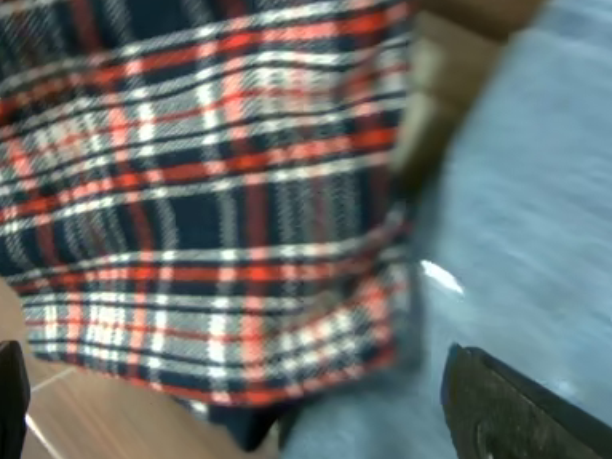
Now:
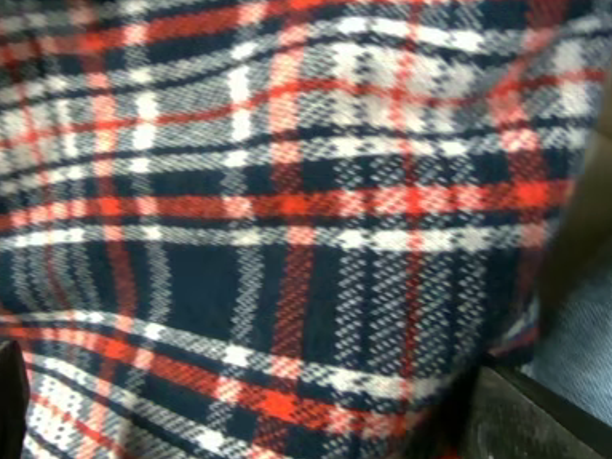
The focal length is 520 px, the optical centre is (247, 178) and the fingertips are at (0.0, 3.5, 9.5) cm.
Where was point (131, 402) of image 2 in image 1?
[163, 299]
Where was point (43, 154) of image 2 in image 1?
[78, 151]
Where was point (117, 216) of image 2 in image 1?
[134, 185]
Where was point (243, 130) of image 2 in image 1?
[210, 122]
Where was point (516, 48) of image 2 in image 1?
[355, 60]
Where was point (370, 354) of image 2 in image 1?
[301, 234]
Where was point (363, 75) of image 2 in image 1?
[275, 84]
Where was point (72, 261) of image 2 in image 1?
[106, 219]
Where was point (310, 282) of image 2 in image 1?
[262, 203]
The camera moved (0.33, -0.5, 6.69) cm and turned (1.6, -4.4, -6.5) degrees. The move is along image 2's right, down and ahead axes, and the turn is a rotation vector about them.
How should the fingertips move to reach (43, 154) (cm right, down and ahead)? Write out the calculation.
In image 1: (78, 151)
Lens distortion: small
Without the rotation = (78, 151) rotated by (-1.6, 4.4, 6.5) degrees = (124, 150)
Disparity in x = 124 − 43 = 81 px
Pixels from centre = 124 − 247 = -123 px
Depth = (focal length × move right − pixels from centre × move ahead) / disparity = (520 × 0.33 − (-123) × 6.69) / 81 = (171.6 − (-822.87)) / 81 = 994.47 / 81 = 12.3 cm
Right of the camera = (x − centre x) × depth / focal length = (43 − 247) × 12.3 / 520 = -4.8 cm
Down from the camera = (y − centre y) × depth / focal length = (154 − 178) × 12.3 / 520 = -0.6 cm
Offset = (right, down, depth) − fingertips = (-4.8, -0.6, 12.3) − (0.0, 3.5, 9.5) = (-4.8, -4.1, 2.8) cm
Between the fingers? no
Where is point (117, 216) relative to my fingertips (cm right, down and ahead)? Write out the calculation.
In image 1: (134, 185)
Lens distortion: small
Without the rotation = (134, 185) rotated by (-1.6, 4.4, 6.5) degrees = (174, 189)
Disparity in x = 174 − 117 = 57 px
Pixels from centre = 174 − 247 = -73 px
Depth = (focal length × move right − pixels from centre × move ahead) / disparity = (520 × 0.33 − (-73) × 6.69) / 57 = (171.6 − (-488.37)) / 57 = 659.97 / 57 = 11.6 cm
Right of the camera = (x − centre x) × depth / focal length = (117 − 247) × 11.6 / 520 = -2.9 cm
Down from the camera = (y − centre y) × depth / focal length = (216 − 178) × 11.6 / 520 = 0.8 cm
Offset = (right, down, depth) − fingertips = (-2.9, 0.8, 11.6) − (0.0, 3.5, 9.5) = (-2.9, -2.7, 2.1) cm
Between the fingers? no
